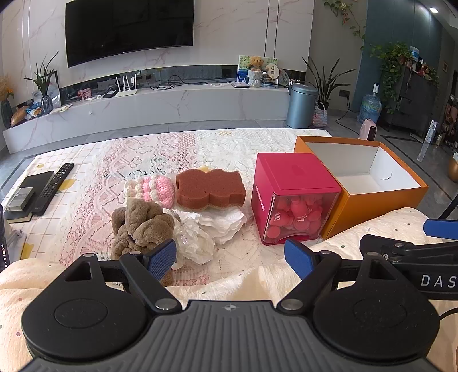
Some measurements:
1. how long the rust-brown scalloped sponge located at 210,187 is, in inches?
It's about 4.4 in long.
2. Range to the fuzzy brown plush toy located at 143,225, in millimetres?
That's 240 mm.
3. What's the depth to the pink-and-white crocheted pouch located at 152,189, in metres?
Maybe 0.337 m.
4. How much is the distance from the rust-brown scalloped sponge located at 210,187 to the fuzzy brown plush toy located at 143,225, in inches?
They're about 5.4 in apart.
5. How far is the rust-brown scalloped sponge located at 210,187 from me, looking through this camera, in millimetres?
Its depth is about 346 mm.
